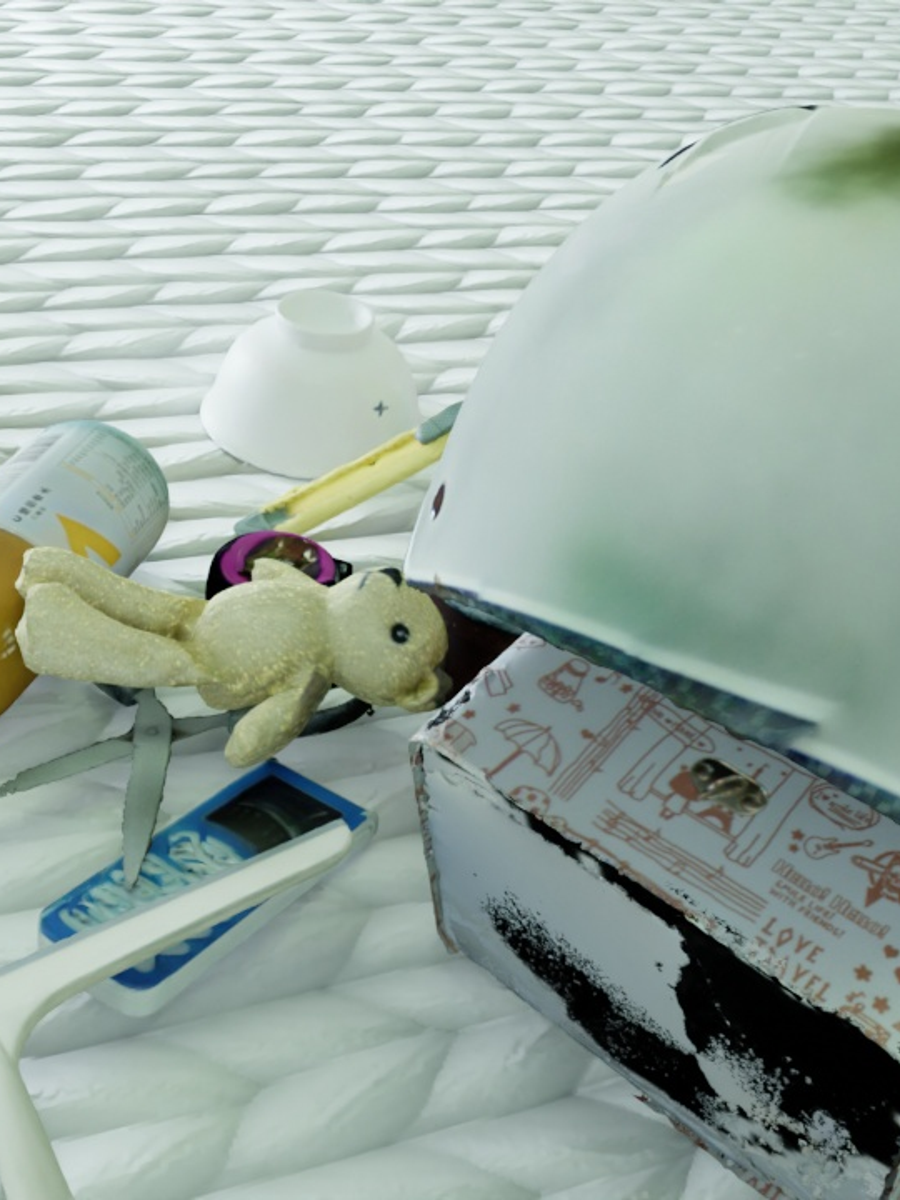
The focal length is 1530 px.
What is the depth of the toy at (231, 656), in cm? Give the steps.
Opposite edges: (17, 645), (442, 670)
Real span ≈ 15.4 cm
Span in pixels = sqrt((442 - 17)^2 + (670 - 645)^2) = 426 px
Depth = focal length * real span / span in pixels = 1530 * 15.4 / 426 = 55.3 cm
